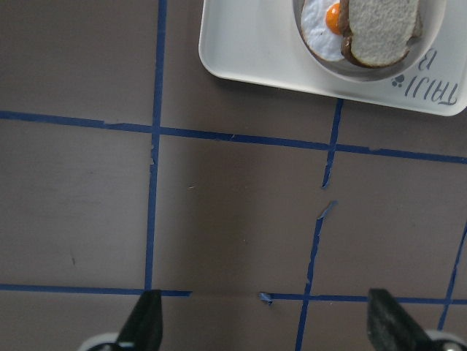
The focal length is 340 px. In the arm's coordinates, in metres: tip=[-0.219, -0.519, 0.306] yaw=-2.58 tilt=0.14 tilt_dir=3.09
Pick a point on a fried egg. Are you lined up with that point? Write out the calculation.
Fried egg: pixel (322, 36)
Spot straight below the gripper: (219, 175)
Gap right in the picture ≈ 0.130 m
Gap up in the picture ≈ 0.175 m
Picture right, in the arm's axes = (cos(yaw), sin(yaw)) = (cos(-2.58), sin(-2.58)) = (-0.846, -0.533)
Picture up, in the arm's axes = (-sin(yaw), cos(yaw)) = (0.533, -0.846)
Move = gap right * picture right + gap up * picture up = 0.130 * (-0.846, -0.533) + 0.175 * (0.533, -0.846) = (-0.017, -0.217) m
Target = tip + move = (-0.219, -0.519) + (-0.017, -0.217) = (-0.236, -0.736) m
Distance to move = sqrt((-0.017)^2 + (-0.217)^2) = 0.218 m
Lined up (within 0.02 m)? 0.218 >= 0.02, so no
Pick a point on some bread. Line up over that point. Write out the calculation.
Bread: pixel (376, 28)
Spot straight below the gripper: (219, 175)
Gap right in the picture ≈ 0.191 m
Gap up in the picture ≈ 0.179 m
Picture right, in the arm's axes = (cos(yaw), sin(yaw)) = (cos(-2.58), sin(-2.58)) = (-0.846, -0.533)
Picture up, in the arm's axes = (-sin(yaw), cos(yaw)) = (0.533, -0.846)
Move = gap right * picture right + gap up * picture up = 0.191 * (-0.846, -0.533) + 0.179 * (0.533, -0.846) = (-0.066, -0.253) m
Target = tip + move = (-0.219, -0.519) + (-0.066, -0.253) = (-0.285, -0.772) m
Distance to move = sqrt((-0.066)^2 + (-0.253)^2) = 0.261 m
Lined up already (within 0.02 m)? 0.261 >= 0.02, so no
